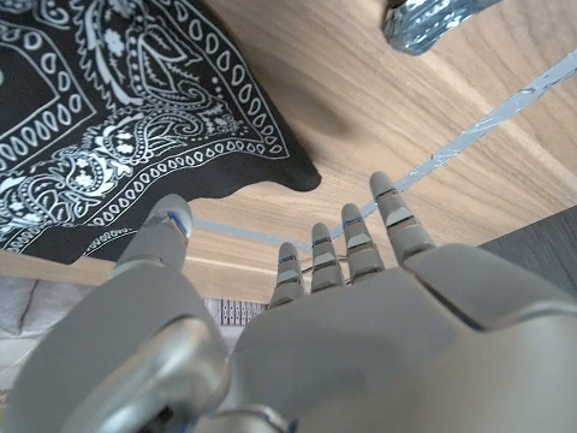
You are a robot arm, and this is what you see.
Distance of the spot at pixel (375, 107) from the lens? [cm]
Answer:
19.7 centimeters
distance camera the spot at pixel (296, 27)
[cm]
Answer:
15.2 centimeters
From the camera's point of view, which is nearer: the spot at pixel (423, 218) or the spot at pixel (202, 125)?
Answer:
the spot at pixel (202, 125)
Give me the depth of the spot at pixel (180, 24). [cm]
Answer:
13.6 centimeters
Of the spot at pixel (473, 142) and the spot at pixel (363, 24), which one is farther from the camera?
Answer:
the spot at pixel (473, 142)
